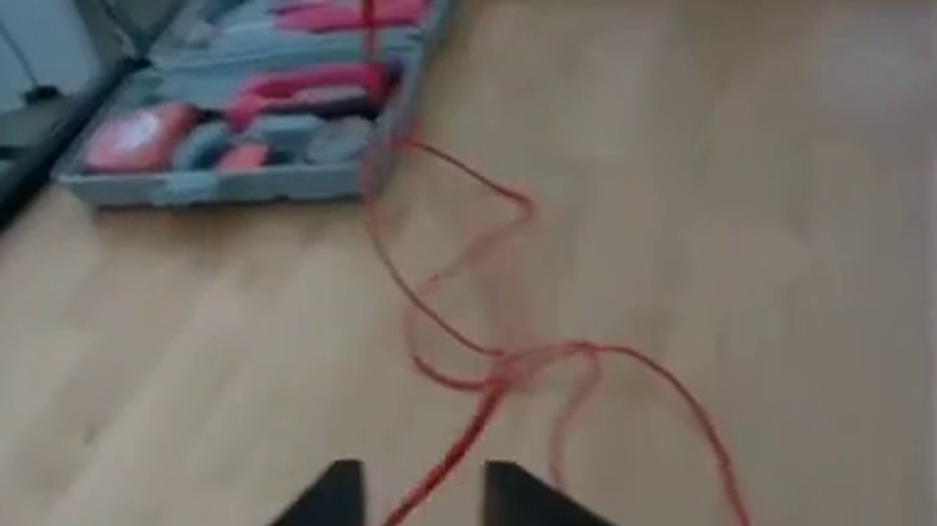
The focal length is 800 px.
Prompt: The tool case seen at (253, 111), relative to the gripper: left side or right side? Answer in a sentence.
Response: To line up with the tool case seen at (253, 111), the gripper must shift left.

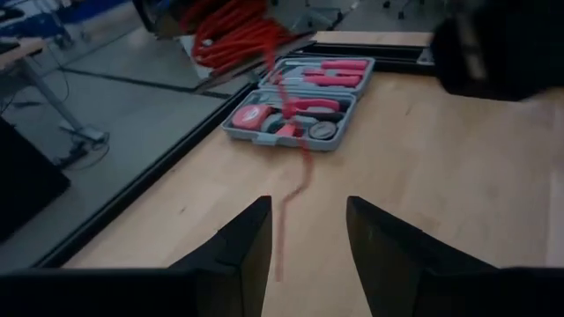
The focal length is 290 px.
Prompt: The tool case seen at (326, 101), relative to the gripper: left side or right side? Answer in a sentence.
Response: To line up with the tool case seen at (326, 101), the gripper must shift right.

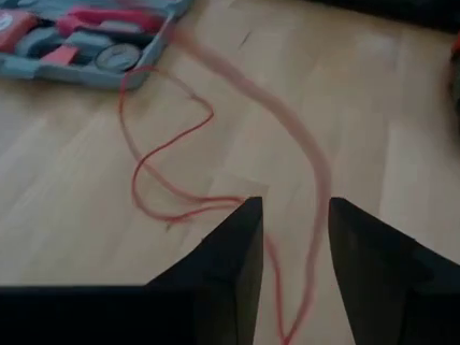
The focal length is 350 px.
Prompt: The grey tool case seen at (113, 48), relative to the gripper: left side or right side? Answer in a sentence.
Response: To line up with the grey tool case seen at (113, 48), the gripper must shift left.

